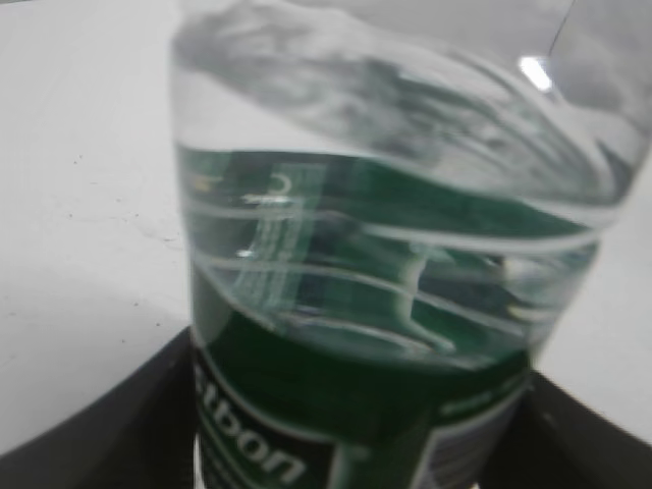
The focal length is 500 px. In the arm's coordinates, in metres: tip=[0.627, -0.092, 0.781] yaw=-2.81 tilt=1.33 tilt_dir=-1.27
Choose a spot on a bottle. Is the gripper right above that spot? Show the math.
Bottle: pixel (388, 196)
Where the gripper would land: (315, 442)
Offset right in the image ~ 0.033 m
Offset up in the image ~ 0.136 m
Image right, in the arm's axes = (cos(yaw), sin(yaw)) = (cos(-2.81), sin(-2.81)) = (-0.946, -0.326)
Image up, in the arm's axes = (-sin(yaw), cos(yaw)) = (0.326, -0.946)
Move = offset right * image right + offset up * image up = 0.033 * (-0.946, -0.326) + 0.136 * (0.326, -0.946) = (0.013, -0.139) m
Target = tip + move = (0.627, -0.092) + (0.013, -0.139) = (0.640, -0.231) m
Length of the move = sqrt(0.013**2 + (-0.139)**2) = 0.140 m
Lined up (within 0.02 m)? 0.140 >= 0.02, so no
